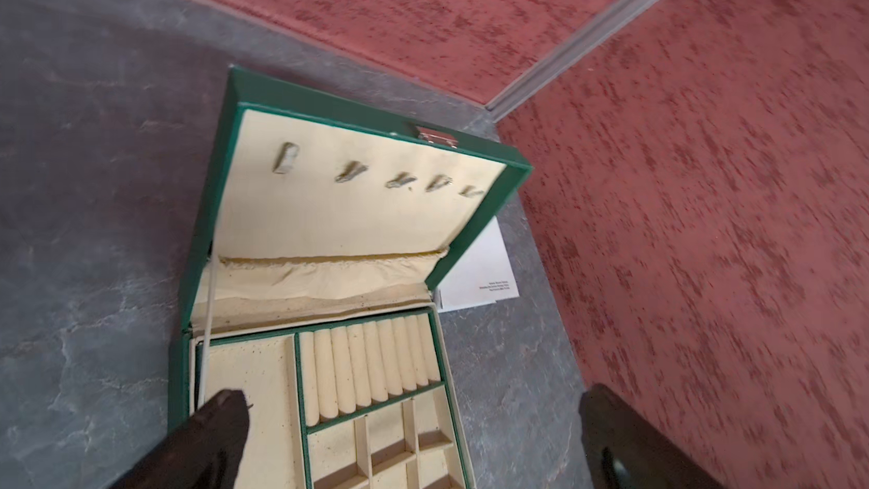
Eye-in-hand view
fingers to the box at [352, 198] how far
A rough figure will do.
about 17 cm
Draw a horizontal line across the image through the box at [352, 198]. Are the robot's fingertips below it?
yes
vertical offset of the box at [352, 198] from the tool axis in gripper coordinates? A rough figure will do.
down by 2 cm
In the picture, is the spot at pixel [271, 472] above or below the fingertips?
below
